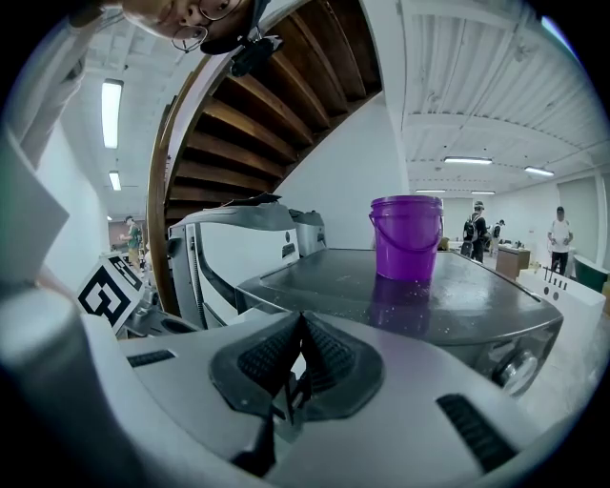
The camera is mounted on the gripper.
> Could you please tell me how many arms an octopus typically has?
An octopus typically has eight arms.
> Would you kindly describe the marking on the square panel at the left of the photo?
It has a blocky black-and-white pattern, like a fiducial marker.
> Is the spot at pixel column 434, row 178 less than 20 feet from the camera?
yes
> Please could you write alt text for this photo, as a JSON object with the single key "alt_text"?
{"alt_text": "Fisheye view over a gripper in a bright white room, with a purple bucket on a dark glossy surface and people in the background."}
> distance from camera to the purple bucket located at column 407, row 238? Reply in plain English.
0.8 feet.
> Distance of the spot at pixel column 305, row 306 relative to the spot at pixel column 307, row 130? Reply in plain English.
Around 5.7 feet, point to point.
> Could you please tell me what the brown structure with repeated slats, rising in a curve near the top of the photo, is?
A wooden staircase
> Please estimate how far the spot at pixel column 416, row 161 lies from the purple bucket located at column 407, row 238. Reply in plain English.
Roughly 13.4 feet.
